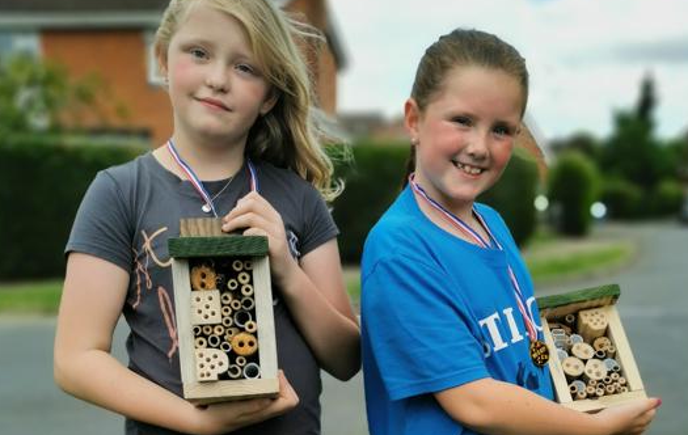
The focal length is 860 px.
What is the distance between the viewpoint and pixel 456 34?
1905mm

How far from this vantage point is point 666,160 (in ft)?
184

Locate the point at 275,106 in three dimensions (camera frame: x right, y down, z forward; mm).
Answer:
(-165, -268, 2074)

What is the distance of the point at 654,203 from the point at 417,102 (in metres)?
52.5

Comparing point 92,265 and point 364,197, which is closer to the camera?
point 92,265

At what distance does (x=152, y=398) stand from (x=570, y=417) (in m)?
0.84

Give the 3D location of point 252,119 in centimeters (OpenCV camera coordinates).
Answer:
(-20, -22, 190)

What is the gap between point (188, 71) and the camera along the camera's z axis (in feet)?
5.93

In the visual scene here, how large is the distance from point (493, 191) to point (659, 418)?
11.9 m

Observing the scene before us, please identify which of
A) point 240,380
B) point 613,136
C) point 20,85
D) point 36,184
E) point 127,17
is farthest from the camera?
point 613,136

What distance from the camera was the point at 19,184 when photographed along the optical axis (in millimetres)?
14518

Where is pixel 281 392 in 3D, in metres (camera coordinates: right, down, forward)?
(-0.12, 0.33, 1.63)

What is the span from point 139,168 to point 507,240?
869 millimetres

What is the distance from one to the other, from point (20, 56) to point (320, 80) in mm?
17897

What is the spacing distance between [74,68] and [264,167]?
23.2 meters

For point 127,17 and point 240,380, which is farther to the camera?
point 127,17

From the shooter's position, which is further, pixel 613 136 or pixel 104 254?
pixel 613 136

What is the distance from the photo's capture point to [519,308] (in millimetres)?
1847

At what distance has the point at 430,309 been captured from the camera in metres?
1.71

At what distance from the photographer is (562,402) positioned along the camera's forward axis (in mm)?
1828

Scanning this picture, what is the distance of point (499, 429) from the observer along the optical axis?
170 cm

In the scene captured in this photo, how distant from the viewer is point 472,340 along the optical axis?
5.61ft

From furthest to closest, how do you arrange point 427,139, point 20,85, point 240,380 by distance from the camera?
1. point 20,85
2. point 427,139
3. point 240,380
